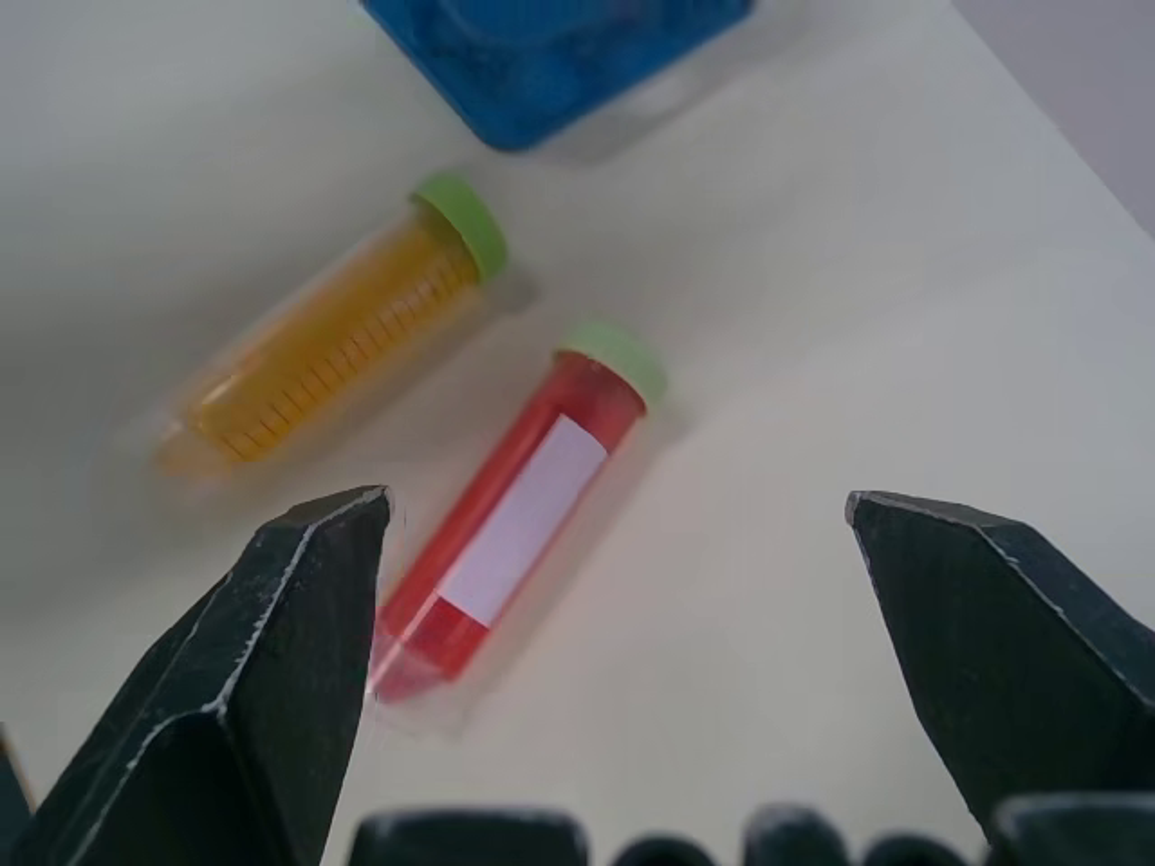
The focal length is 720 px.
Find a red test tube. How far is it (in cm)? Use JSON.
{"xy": [603, 383], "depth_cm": 20.3}
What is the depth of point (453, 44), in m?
0.23
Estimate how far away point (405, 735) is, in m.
0.20
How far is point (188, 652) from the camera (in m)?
0.06
